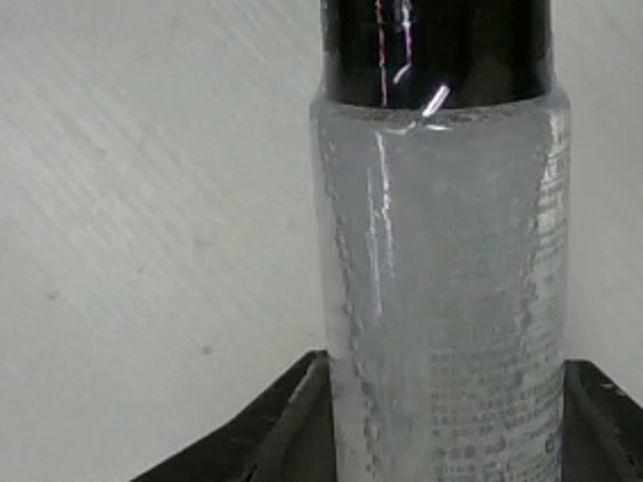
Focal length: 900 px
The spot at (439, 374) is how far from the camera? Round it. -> 5 inches
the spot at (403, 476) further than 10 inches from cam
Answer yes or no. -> No
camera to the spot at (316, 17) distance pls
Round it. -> 8 inches
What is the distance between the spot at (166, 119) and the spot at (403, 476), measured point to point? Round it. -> 4 inches
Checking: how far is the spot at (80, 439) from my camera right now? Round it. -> 9 inches
